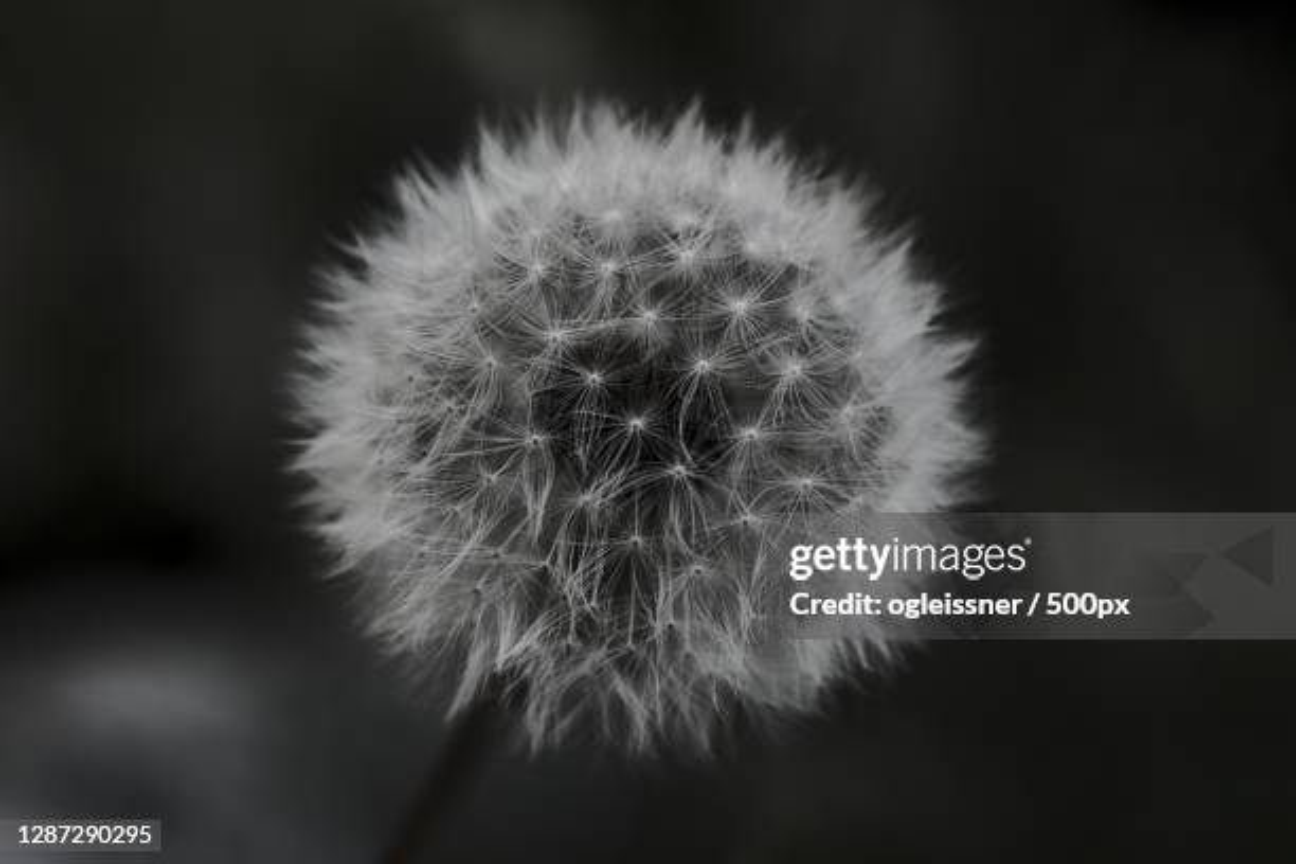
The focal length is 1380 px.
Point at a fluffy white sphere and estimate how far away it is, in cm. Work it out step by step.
Location: (623, 420)
Endpoints: (344, 566), (909, 267)
Span in pixels = √((909 - 344)² + (566 - 267)²) = 639 px
True span ≈ 4.2 cm
Distance = focal length · true span / span in pixels = 1380 · 4.2 / 639 = 9.1 cm
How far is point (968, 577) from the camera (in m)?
0.100
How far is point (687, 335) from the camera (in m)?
0.086
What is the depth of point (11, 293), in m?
0.119
